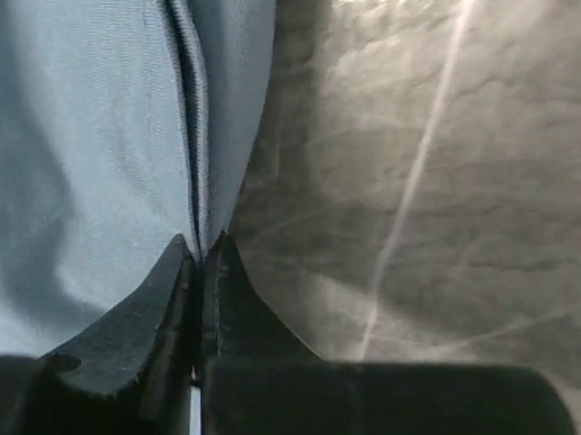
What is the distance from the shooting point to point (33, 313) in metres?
0.18

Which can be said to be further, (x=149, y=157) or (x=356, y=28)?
(x=149, y=157)

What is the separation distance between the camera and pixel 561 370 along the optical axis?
0.13 meters

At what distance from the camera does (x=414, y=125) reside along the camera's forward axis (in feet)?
0.42

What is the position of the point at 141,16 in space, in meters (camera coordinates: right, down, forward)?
(-0.035, -0.048, 0.141)

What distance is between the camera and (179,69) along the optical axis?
14.0cm

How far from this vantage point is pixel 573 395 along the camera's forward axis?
0.13 metres

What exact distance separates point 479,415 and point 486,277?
4.09 inches

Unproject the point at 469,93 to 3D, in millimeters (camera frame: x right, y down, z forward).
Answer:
(34, -24, 121)

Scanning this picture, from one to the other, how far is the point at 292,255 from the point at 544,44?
7.3 centimetres

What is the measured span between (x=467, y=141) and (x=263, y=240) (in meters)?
0.06

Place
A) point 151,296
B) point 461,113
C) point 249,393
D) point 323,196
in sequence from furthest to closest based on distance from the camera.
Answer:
point 323,196 > point 461,113 > point 151,296 > point 249,393

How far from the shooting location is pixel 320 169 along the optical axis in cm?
14.1

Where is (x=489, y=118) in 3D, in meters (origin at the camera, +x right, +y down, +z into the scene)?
(0.038, -0.019, 0.121)

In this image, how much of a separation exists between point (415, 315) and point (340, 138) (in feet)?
0.14

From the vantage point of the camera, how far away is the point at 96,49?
151 millimetres

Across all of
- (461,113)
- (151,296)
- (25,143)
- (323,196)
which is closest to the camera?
(151,296)

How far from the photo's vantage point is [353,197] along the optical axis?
0.14m

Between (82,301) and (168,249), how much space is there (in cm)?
6.4

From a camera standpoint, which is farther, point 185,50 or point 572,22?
point 185,50

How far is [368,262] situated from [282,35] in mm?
55

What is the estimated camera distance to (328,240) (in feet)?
0.48

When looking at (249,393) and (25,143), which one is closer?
(249,393)
